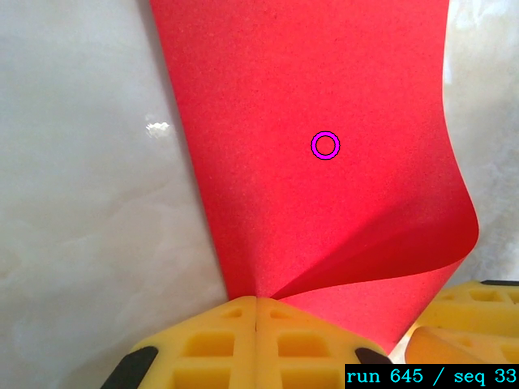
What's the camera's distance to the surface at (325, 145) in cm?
9.3 cm.
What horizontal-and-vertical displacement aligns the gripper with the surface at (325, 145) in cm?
Right 1.9 cm, up 4.5 cm.
